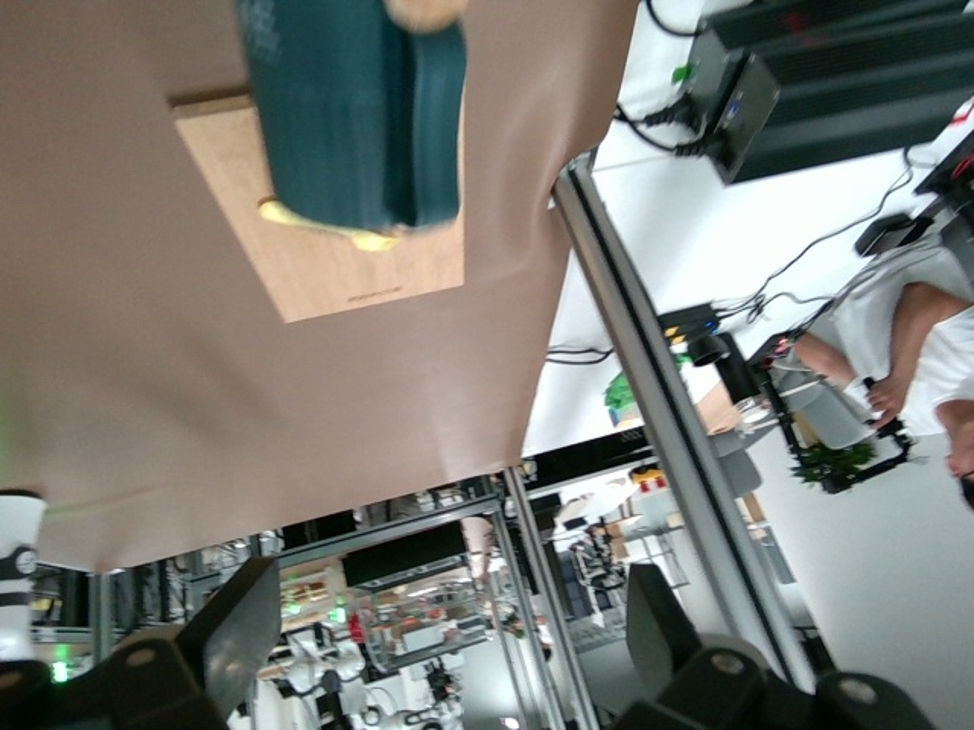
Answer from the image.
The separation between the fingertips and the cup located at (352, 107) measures 15.9 cm.
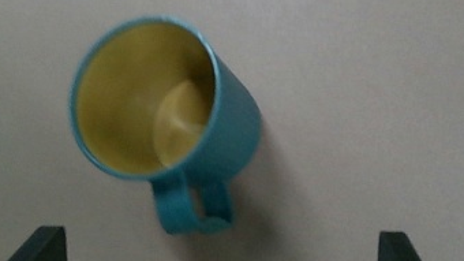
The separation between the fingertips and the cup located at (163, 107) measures 20.6 cm.
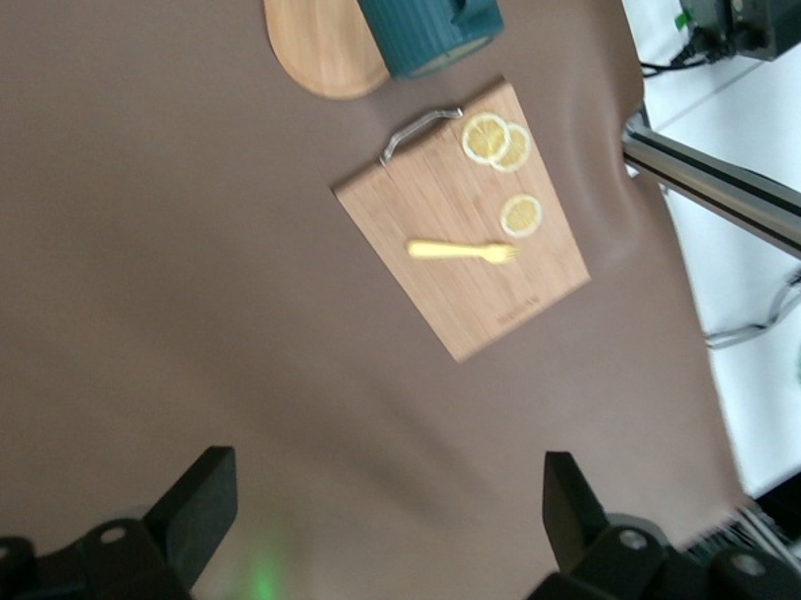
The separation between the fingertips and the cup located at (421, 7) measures 24.4 cm.
